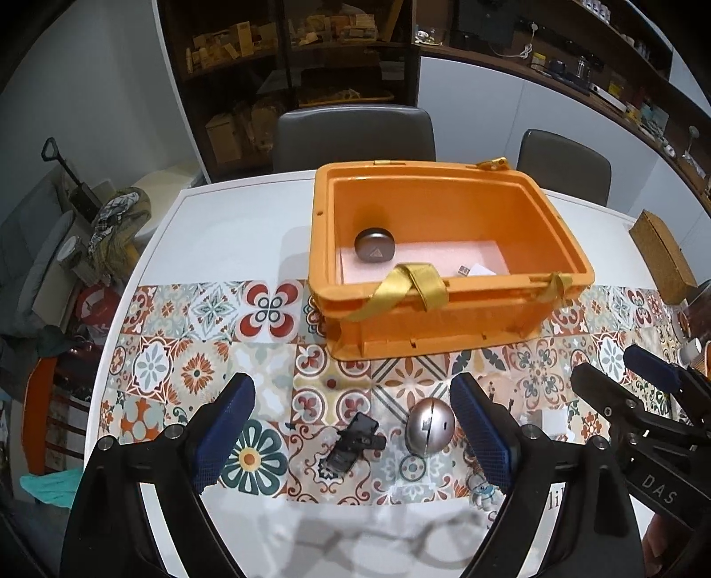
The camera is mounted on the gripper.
How far is the surface at (427, 321) from where the picture was taken? Roughly is fine. Tell me briefly. Answer: Roughly 27cm.
Between the surface at (379, 361) and the surface at (207, 276), which is at greater depth? Tell me briefly. Answer: The surface at (207, 276).
Work out how far the surface at (269, 356) is from the camera's viewpoint. Roughly is fine. Tell me briefly. Answer: It's about 33cm away.
Tell me the distance from the viewpoint to the surface at (410, 202). Roughly is fine. Tell me briefly. Answer: The surface at (410, 202) sits about 34cm away.
